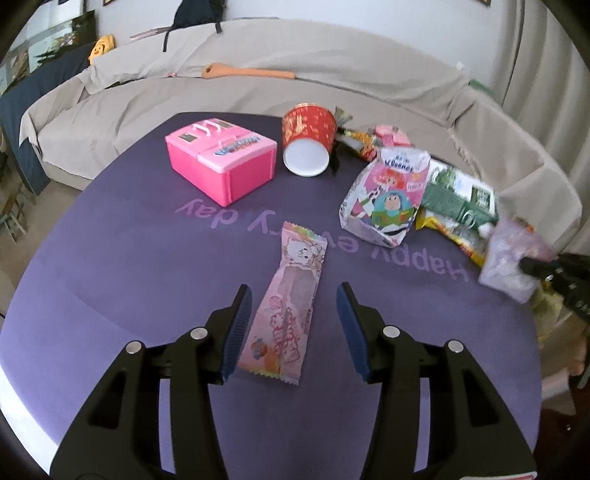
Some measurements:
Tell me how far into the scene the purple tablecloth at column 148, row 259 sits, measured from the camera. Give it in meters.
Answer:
0.156 meters, roughly.
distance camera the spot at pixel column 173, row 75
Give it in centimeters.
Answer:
Approximately 83.3 centimeters.
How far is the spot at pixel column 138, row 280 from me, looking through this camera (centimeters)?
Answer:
The camera is 14.2 centimeters from the spot at pixel column 138, row 280.
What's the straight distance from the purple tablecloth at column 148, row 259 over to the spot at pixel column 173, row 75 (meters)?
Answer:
It comes to 1.194 meters.
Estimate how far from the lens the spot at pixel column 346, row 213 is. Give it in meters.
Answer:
Approximately 0.202 meters.
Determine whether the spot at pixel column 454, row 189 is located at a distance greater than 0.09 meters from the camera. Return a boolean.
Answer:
true
